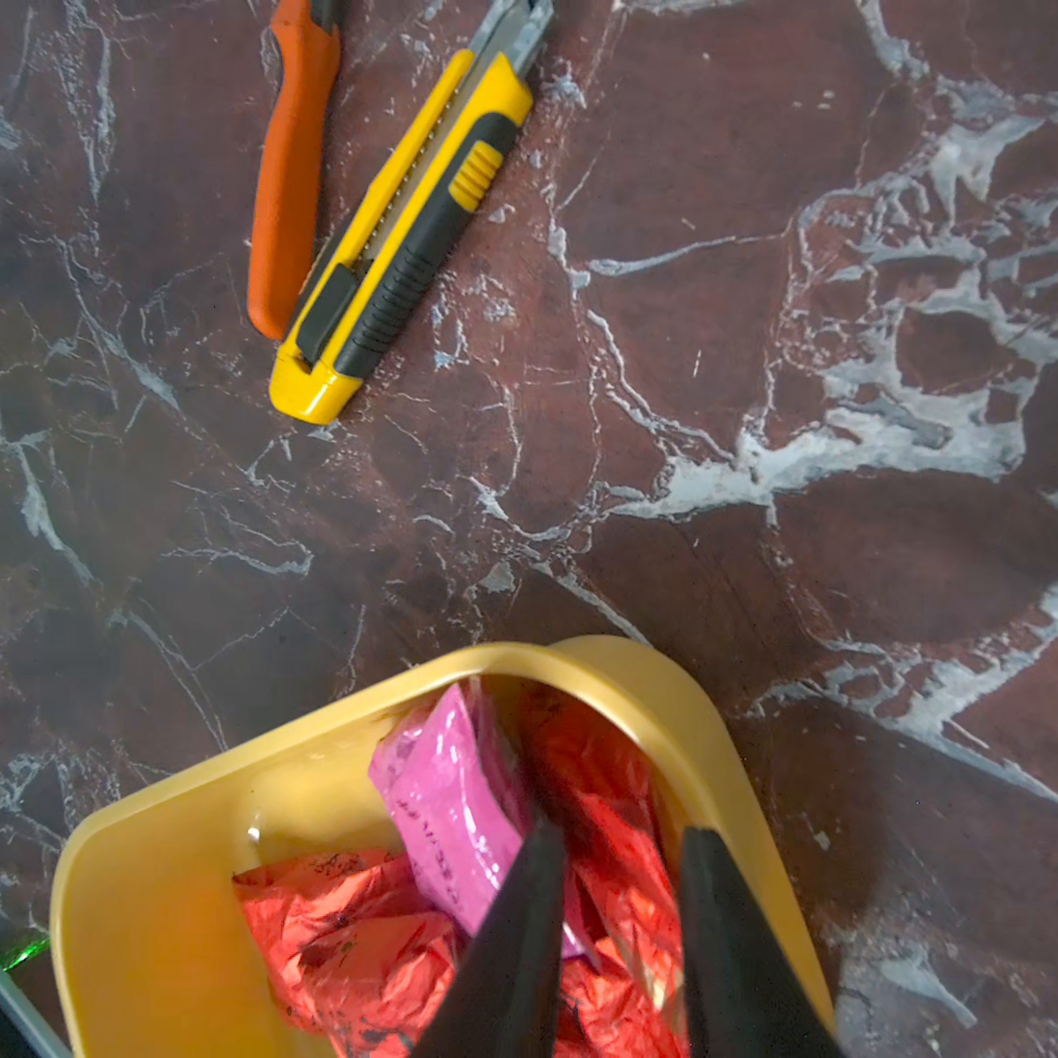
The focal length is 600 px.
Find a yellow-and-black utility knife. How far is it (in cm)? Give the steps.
Location: (371, 277)
Opposite edges: (374, 179), (460, 233)
Size in the image = sqrt((460 - 374)^2 + (233 - 179)^2) = 102 px
Real size ≈ 3.2 cm
Depth = focal length * real size / size in the image = 600 * 3.2 / 102 = 18.8 cm
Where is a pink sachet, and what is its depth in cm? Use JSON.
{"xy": [442, 769], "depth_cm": 14.1}
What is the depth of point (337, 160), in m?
0.22
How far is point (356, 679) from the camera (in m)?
0.23
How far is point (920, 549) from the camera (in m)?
0.16
